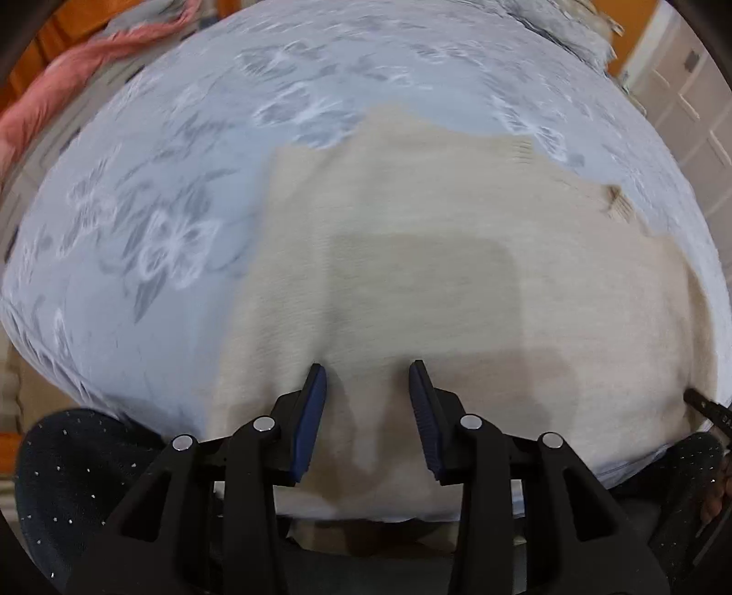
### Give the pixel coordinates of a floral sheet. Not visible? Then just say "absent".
(137, 192)

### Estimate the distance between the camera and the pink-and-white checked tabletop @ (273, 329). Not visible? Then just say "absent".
absent

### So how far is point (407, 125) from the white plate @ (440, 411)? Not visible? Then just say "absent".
absent

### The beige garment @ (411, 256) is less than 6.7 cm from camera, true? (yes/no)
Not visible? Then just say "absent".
No.

